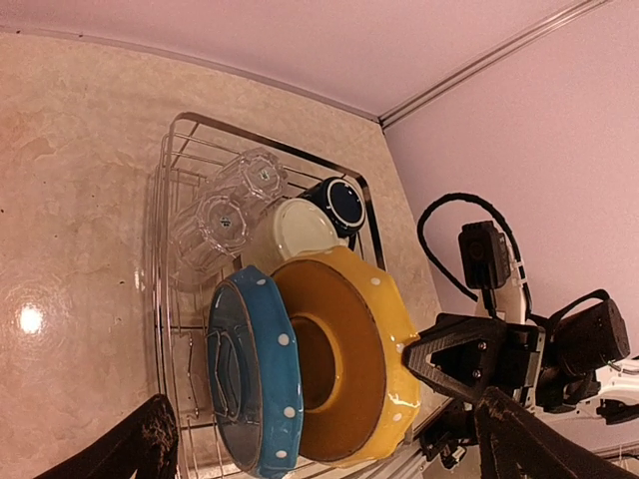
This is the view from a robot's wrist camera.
**From the tips of the fingers, how far is it to the cream mug at x=296, y=227? Report lengths in centimetres. Leave out the unit.**
30.9

